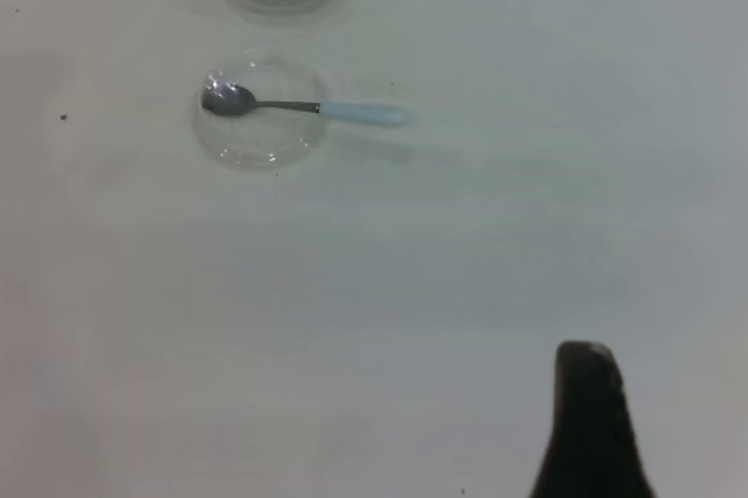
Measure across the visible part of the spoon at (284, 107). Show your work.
Actual span ≈ 13.1 cm
Opposite edges: (202, 95), (400, 124)
Apparent span = √((400 − 202)² + (124 − 95)²) = 200 px
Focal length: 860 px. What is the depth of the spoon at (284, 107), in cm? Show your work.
Distance from the camera = focal length × actual span / apparent span = 860 × 13.1 / 200 = 56.3 cm
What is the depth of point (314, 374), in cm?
47.5
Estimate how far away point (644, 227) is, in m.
0.53
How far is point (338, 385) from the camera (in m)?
0.47
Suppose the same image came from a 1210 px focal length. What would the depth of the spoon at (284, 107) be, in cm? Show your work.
Distance from the camera = focal length × actual span / apparent span = 1210 × 13.1 / 200 = 79.3 cm
